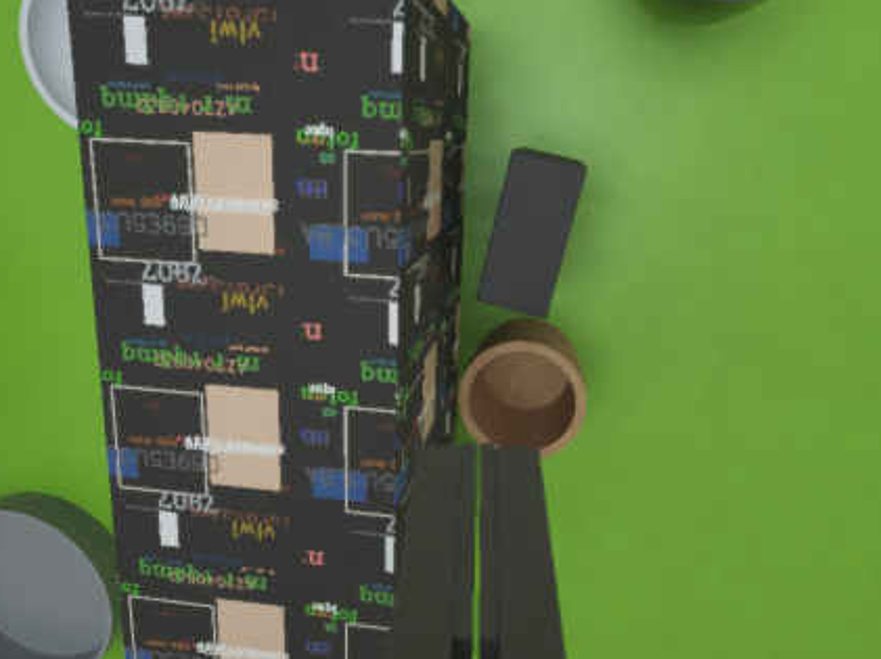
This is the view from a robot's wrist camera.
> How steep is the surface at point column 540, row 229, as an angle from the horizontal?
0°
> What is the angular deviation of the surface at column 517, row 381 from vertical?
90°
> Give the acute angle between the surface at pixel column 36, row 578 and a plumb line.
90°
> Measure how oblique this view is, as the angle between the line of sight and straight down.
19°
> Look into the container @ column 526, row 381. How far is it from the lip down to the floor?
1.7 in
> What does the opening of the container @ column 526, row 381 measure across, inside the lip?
1.8 in
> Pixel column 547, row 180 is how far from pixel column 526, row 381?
5.0 in
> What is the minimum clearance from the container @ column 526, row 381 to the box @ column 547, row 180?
0.8 in
